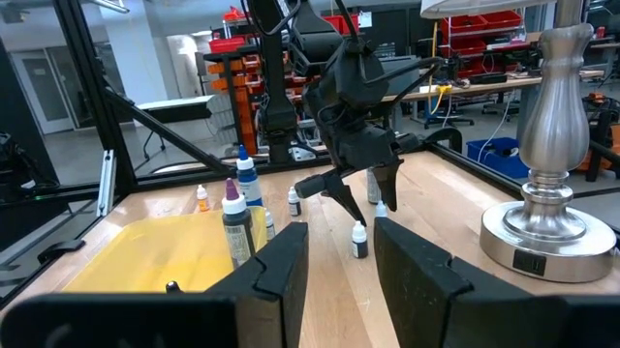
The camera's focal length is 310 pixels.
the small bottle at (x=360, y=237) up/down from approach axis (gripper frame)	down 15.5 cm
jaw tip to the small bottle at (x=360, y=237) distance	29.5 cm
